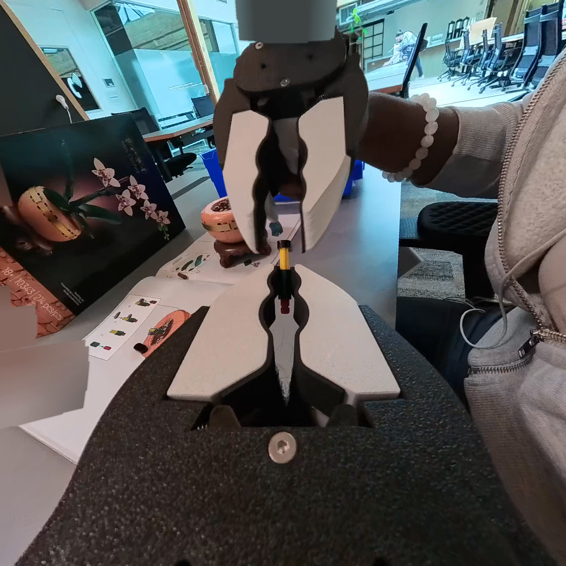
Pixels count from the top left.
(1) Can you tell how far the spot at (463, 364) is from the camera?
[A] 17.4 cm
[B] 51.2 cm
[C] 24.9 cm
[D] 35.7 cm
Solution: [C]
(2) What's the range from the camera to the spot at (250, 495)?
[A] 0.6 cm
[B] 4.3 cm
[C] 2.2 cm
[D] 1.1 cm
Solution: [B]
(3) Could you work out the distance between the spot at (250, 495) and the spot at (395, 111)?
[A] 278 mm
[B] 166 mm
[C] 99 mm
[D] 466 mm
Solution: [A]
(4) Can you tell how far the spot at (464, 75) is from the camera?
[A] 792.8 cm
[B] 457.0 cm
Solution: [B]
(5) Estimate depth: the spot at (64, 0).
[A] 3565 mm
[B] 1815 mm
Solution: [A]
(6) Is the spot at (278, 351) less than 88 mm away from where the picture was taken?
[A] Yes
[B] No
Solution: [B]
